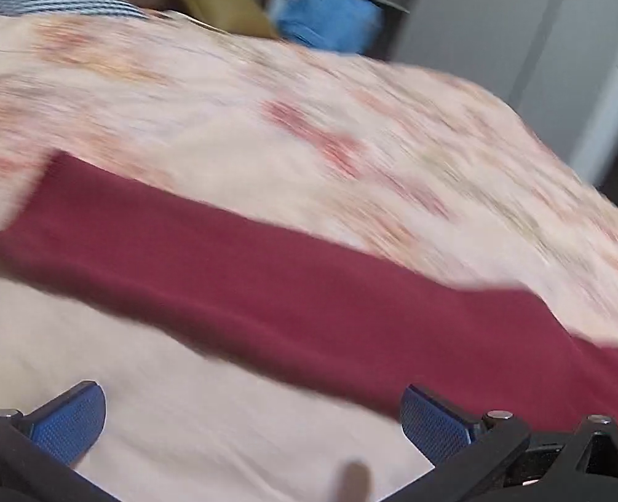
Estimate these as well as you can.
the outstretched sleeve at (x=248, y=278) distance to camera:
0.21 meters.
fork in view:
N.
